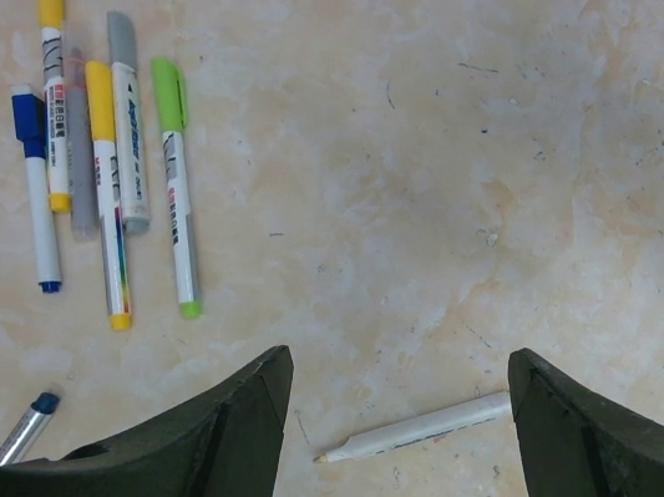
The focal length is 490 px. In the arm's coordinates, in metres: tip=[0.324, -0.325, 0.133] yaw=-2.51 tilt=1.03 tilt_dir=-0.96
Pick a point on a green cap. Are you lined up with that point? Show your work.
Green cap: at (170, 81)
Where the gripper would land if lowered straight down: (397, 369)
Gap right in the image ≈ -0.123 m
Gap up in the image ≈ 0.153 m
Image right, in the arm's axes = (cos(yaw), sin(yaw)) = (cos(-2.51), sin(-2.51)) = (-0.807, -0.590)
Image up, in the arm's axes = (-sin(yaw), cos(yaw)) = (0.590, -0.807)
Move = gap right × image right + gap up × image up = -0.123 × (-0.807, -0.590) + 0.153 × (0.590, -0.807) = (0.190, -0.051) m
New position = tip + move = (0.324, -0.325) + (0.190, -0.051) = (0.514, -0.376) m
Distance to move = √(0.190² + (-0.051)²) = 0.197 m
Lined up (within 0.02 m)? 0.197 ≥ 0.02, so no
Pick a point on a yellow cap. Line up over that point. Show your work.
Yellow cap: at (97, 74)
Where the gripper would land if lowered straight down: (397, 369)
Gap right in the image ≈ -0.158 m
Gap up in the image ≈ 0.153 m
Image right, in the arm's axes = (cos(yaw), sin(yaw)) = (cos(-2.51), sin(-2.51)) = (-0.807, -0.590)
Image up, in the arm's axes = (-sin(yaw), cos(yaw)) = (0.590, -0.807)
Move = gap right × image right + gap up × image up = -0.158 × (-0.807, -0.590) + 0.153 × (0.590, -0.807) = (0.218, -0.030) m
New position = tip + move = (0.324, -0.325) + (0.218, -0.030) = (0.542, -0.355) m
Distance to move = √(0.218² + (-0.030)²) = 0.220 m
Lined up already (within 0.02 m)? 0.220 ≥ 0.02, so no
